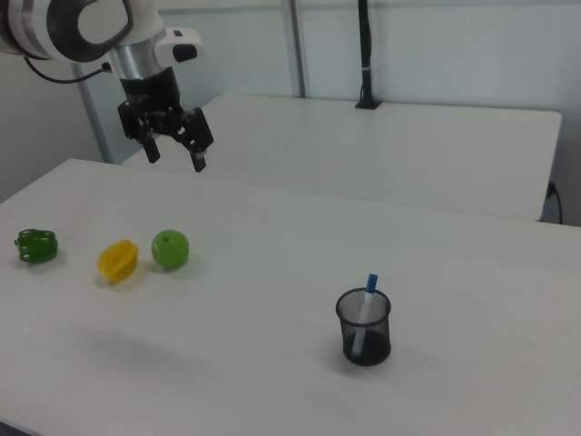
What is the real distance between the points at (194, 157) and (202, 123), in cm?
6.0
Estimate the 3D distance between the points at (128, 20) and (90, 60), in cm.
6.8
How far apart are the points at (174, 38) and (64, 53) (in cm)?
16.2
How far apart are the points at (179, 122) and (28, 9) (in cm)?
24.7
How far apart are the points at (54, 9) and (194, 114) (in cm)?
23.6
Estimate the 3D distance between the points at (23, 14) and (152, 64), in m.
0.166
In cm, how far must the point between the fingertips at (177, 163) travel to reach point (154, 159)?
4.3
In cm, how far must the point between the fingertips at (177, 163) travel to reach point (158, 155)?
4.4
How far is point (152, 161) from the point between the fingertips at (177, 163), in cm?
4.4
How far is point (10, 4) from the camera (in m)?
0.639
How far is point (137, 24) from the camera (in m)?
0.705
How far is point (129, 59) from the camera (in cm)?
72.6
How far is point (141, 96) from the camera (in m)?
0.769
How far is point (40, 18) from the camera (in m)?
0.615
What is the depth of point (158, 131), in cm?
83.8
